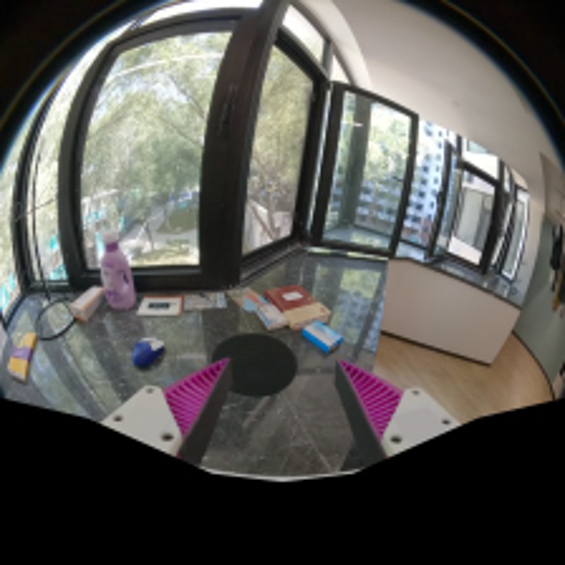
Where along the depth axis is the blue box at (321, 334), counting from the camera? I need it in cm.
63.4 cm.
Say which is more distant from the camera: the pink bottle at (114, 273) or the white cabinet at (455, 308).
The white cabinet.
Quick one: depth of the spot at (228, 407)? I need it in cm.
40.5 cm.
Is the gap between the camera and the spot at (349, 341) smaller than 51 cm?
Nope.
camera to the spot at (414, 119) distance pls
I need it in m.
0.996 m.
